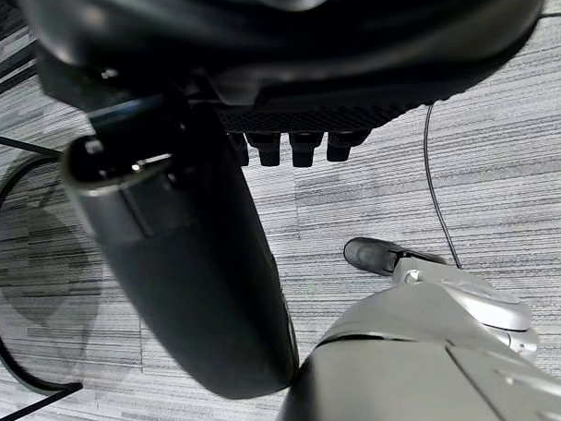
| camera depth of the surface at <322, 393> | 7.6 centimeters |
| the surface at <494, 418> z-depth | 6.0 centimeters |
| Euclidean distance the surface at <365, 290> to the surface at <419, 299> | 45.7 centimeters |
